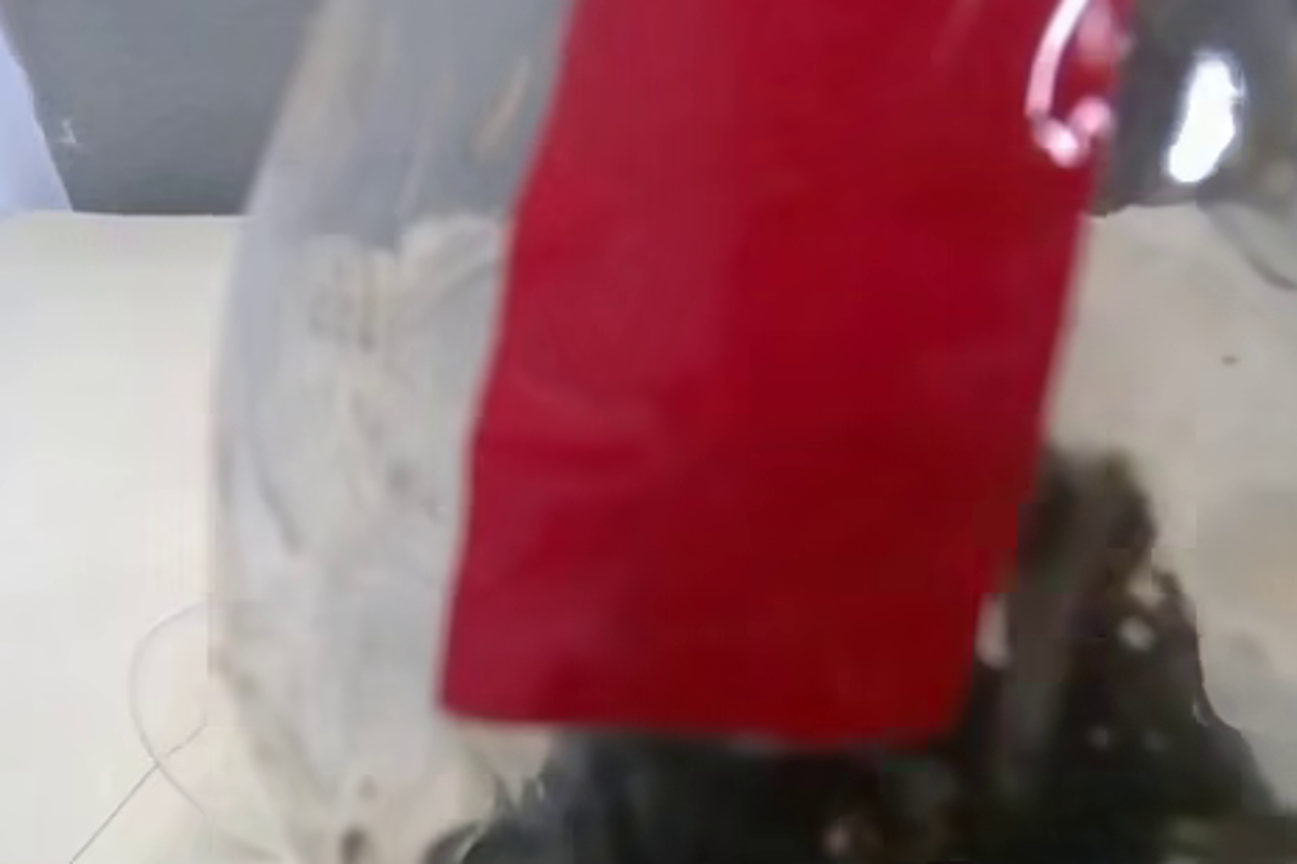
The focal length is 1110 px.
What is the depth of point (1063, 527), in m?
0.12
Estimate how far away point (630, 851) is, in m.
0.10
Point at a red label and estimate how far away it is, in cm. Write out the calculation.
Pixel: (795, 233)
Edge pixels: (512, 240), (1055, 345)
Apparent span = √((1055 - 512)² + (345 - 240)²) = 553 px
True span ≈ 6.4 cm
Distance = focal length × true span / apparent span = 1110 × 6.4 / 553 = 12.8 cm
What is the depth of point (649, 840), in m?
0.10
